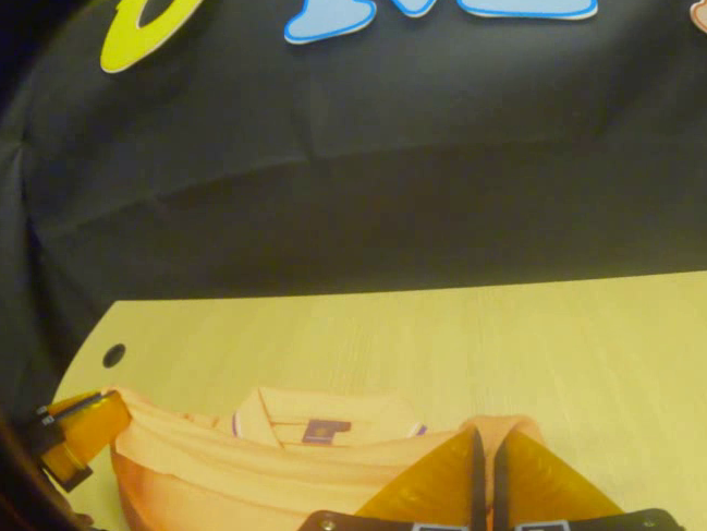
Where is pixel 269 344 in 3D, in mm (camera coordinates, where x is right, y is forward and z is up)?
(-100, 380, -95)

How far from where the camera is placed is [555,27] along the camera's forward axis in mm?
235

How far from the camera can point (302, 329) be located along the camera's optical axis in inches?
15.34

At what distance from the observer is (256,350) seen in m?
0.38

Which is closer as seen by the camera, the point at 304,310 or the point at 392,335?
the point at 392,335

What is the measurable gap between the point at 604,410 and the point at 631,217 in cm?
26.6

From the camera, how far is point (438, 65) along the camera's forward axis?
0.30 meters

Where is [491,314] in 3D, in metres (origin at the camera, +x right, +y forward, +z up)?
(0.143, 0.338, -0.059)

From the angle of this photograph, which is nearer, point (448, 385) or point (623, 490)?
point (623, 490)

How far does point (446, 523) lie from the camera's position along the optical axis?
2.65 inches

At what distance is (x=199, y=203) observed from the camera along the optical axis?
0.46 metres

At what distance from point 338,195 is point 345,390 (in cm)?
23.9

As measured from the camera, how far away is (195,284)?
0.54 m

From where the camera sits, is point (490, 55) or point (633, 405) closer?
point (633, 405)

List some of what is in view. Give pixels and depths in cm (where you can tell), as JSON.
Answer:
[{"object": "hanging fabric", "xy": [212, 514]}, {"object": "collar", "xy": [321, 421], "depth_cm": 26.4}]

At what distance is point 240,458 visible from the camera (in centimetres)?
22.5

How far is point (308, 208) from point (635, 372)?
40.5 cm

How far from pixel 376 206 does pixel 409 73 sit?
0.17 meters
